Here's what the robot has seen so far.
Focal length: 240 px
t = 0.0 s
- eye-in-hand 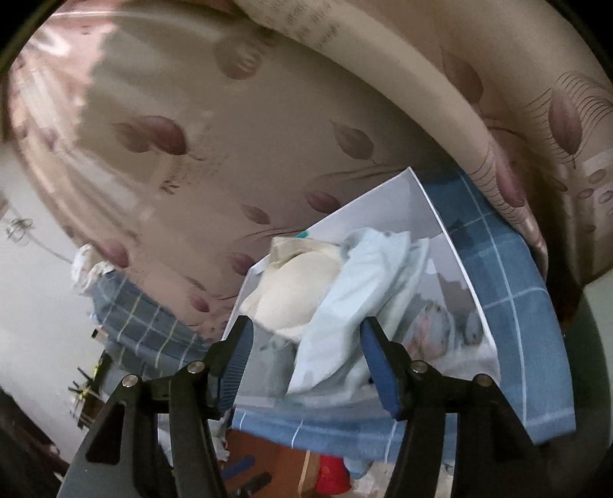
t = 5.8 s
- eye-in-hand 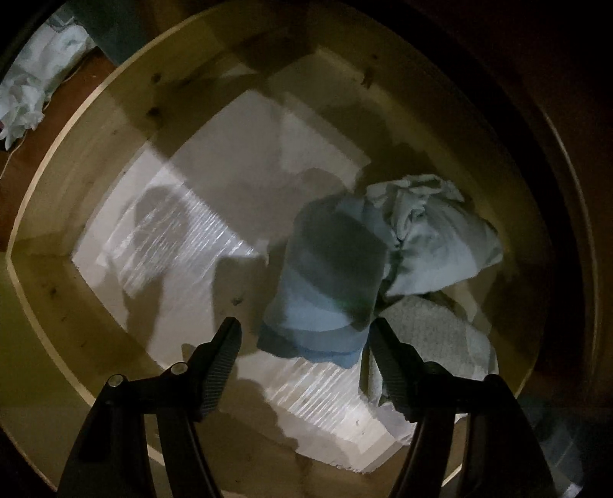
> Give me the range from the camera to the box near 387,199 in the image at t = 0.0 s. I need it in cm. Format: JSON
{"result_cm": 27.1}
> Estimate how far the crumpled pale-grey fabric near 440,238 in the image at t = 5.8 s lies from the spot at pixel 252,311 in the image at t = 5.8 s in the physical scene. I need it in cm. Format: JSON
{"result_cm": 12.6}
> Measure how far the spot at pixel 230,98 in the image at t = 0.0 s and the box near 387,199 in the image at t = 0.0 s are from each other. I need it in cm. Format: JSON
{"result_cm": 28.9}
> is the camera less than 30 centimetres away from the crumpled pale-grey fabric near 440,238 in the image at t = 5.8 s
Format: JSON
{"result": true}
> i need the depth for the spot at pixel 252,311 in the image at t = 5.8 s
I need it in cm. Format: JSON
{"result_cm": 14.7}
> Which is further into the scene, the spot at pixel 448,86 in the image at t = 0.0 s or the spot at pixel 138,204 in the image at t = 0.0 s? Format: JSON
{"result": "spot at pixel 138,204 in the image at t = 0.0 s"}
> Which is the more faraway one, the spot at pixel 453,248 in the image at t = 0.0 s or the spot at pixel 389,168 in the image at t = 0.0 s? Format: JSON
{"result": "spot at pixel 389,168 in the image at t = 0.0 s"}
